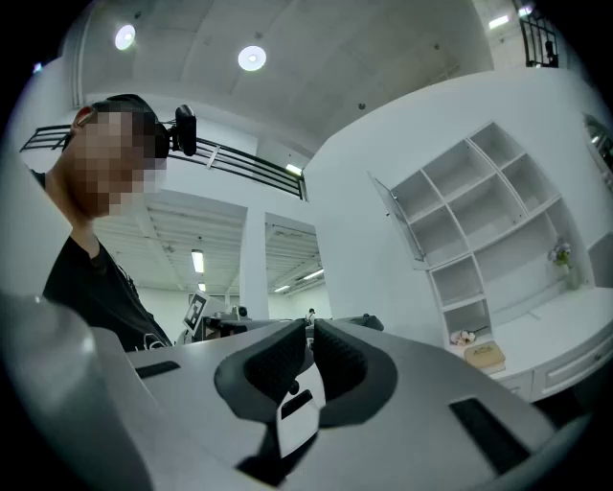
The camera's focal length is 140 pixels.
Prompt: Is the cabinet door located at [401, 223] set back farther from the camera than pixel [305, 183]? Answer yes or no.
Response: No

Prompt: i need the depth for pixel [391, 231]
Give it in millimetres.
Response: 1235 millimetres

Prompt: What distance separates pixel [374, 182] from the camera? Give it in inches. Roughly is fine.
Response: 32 inches

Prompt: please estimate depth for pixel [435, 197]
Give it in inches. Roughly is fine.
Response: 36 inches

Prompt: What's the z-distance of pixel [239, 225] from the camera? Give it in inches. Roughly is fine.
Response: 90 inches

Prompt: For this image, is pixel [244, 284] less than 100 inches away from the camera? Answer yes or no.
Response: Yes

